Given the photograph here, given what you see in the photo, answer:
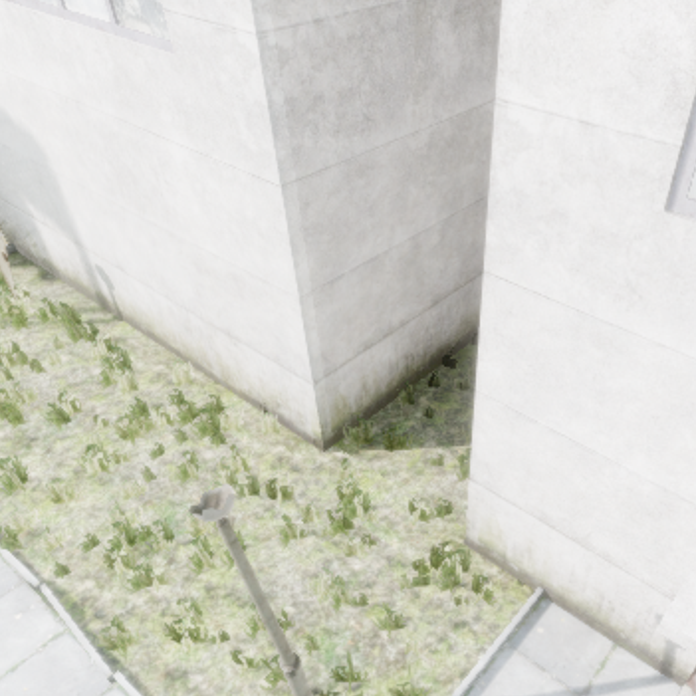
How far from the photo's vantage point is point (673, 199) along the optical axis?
4054mm

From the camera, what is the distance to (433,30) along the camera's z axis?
7.81 meters

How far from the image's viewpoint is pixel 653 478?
5068 millimetres

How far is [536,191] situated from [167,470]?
22.1 feet

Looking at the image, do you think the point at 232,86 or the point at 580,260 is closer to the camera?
the point at 580,260

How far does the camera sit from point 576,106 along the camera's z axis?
4.25 m

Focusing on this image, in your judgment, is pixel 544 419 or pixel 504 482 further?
pixel 504 482

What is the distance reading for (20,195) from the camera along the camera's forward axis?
1301cm

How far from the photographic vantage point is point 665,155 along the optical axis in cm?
393

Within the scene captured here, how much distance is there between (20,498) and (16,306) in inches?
175

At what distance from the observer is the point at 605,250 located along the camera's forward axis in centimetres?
452

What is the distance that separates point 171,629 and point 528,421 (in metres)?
4.48

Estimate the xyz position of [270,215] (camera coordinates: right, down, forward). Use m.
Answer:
(-0.77, -1.40, 7.47)

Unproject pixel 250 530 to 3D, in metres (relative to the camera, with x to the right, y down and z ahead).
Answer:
(-1.23, 2.42, 8.35)

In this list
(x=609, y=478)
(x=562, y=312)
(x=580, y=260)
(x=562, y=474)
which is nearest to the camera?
(x=580, y=260)

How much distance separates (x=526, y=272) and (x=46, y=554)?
6923mm

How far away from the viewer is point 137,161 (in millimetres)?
9112

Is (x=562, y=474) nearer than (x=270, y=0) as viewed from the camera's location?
Yes

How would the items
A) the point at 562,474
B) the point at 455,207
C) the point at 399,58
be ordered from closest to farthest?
the point at 562,474, the point at 399,58, the point at 455,207

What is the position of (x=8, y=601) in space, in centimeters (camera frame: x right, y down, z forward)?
(-393, 305, 787)

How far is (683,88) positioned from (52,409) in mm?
9857

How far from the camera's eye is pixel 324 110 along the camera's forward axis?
7.12 meters

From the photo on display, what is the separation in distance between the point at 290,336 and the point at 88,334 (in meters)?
5.22
